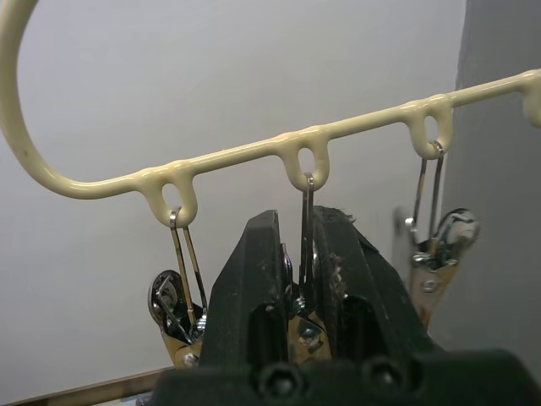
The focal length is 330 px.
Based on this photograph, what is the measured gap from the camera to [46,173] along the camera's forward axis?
121mm

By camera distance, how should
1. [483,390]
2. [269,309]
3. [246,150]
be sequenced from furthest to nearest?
[246,150], [269,309], [483,390]

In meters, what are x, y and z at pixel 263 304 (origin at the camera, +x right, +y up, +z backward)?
(-0.002, -0.020, -0.065)

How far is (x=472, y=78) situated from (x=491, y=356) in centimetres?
83.9

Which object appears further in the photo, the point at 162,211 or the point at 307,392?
the point at 162,211

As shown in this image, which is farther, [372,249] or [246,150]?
[246,150]

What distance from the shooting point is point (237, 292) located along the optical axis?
0.224 feet

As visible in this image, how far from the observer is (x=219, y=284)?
0.071 meters

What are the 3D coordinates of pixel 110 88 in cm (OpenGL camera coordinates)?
(-34.2, 23.6, -68.6)

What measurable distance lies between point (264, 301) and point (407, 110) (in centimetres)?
9.4

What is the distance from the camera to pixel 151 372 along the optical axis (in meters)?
0.911

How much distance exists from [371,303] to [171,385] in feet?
0.126

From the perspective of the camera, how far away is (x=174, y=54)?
27.27 inches

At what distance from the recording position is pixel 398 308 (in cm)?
6.5

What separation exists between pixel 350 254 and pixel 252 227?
27 millimetres

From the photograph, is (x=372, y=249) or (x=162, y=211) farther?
(x=162, y=211)

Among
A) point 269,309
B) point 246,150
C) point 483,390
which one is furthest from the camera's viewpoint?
point 246,150

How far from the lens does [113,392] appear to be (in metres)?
0.893

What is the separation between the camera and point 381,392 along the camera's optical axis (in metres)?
0.047

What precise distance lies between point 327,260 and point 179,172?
2.78 inches

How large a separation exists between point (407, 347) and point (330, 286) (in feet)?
0.059

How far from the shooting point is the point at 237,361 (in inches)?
2.38

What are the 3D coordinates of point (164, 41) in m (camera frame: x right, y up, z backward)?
(-0.228, 0.330, -0.683)
